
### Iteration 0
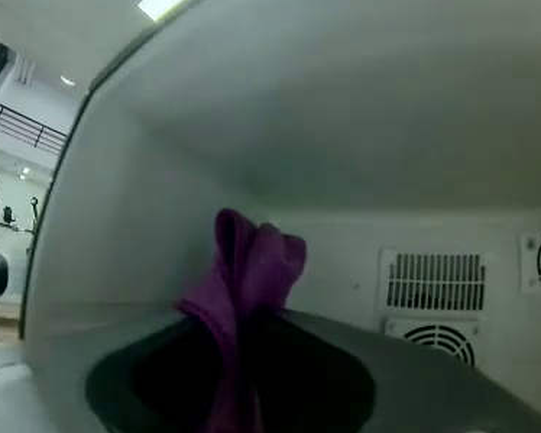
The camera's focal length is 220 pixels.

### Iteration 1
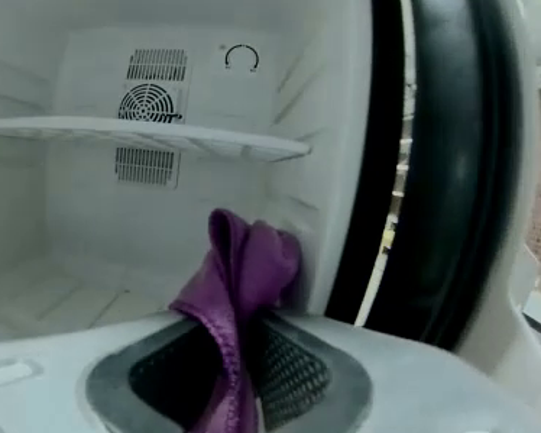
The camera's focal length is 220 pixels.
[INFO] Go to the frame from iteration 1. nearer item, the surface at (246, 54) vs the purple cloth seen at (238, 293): The purple cloth seen at (238, 293).
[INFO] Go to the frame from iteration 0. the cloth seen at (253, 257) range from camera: 100 millimeters.
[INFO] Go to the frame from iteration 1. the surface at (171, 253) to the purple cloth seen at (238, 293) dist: 237 millimeters.
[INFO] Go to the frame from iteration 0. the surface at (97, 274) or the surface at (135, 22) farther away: The surface at (135, 22).
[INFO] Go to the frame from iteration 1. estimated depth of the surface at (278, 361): 84 millimeters.
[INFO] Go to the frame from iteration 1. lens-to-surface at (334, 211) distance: 93 millimeters.
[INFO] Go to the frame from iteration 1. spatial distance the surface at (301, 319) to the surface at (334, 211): 50 millimeters.
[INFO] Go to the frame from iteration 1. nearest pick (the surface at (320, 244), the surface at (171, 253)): The surface at (320, 244).
